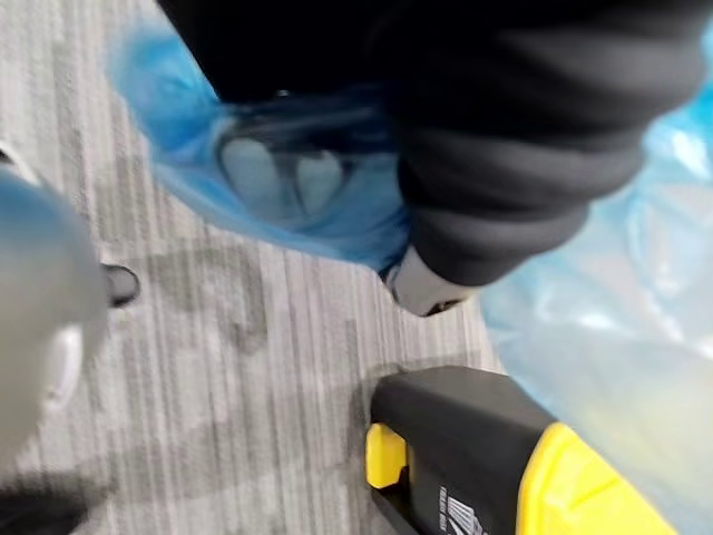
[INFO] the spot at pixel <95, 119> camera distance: 475 millimeters.
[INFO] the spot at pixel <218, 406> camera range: 560 millimeters.
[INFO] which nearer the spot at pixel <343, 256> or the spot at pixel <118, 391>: The spot at pixel <343, 256>.
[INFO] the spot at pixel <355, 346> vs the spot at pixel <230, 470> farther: The spot at pixel <355, 346>.
